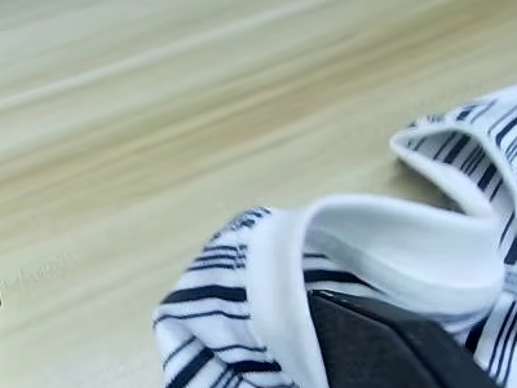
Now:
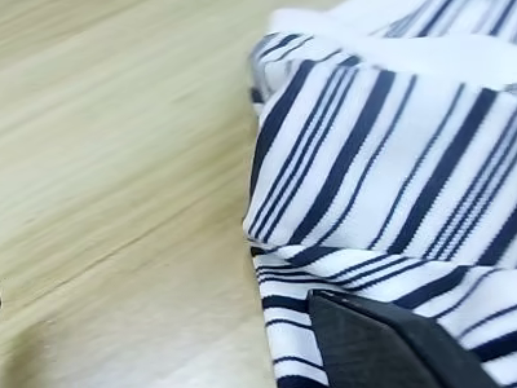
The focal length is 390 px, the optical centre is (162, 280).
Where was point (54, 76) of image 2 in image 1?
[132, 248]
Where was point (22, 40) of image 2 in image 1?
[104, 203]
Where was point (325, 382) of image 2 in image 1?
on the gripper
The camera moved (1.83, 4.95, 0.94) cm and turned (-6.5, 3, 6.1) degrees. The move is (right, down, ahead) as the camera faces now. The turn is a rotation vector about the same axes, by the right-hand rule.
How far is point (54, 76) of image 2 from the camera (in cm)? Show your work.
Same point in image 1: (132, 248)
Lens distortion: small
With the camera's turn undone = (132, 248) rotated by (6.5, -3, -6.1) degrees = (105, 207)
Shift in y = 207 - 76 = 131 px
Pixels from centre = 207 - 280 = -73 px
Depth = (focal length · move down - pixels from centre · move ahead) / shift = (390 · 4.95 - (-73) · 0.94) / 131 = (1930.5 - (-68.62)) / 131 = 1999.12 / 131 = 15.3 cm
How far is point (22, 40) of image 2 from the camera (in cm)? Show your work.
Same point in image 1: (104, 203)
Lens distortion: small
With the camera's turn undone = (104, 203) rotated by (6.5, -3, -6.1) degrees = (70, 163)
Shift in y = 163 - 40 = 123 px
Pixels from centre = 163 - 280 = -117 px
Depth = (focal length · move down - pixels from centre · move ahead) / shift = (390 · 4.95 - (-117) · 0.94) / 123 = (1930.5 - (-109.98)) / 123 = 2040.48 / 123 = 16.6 cm
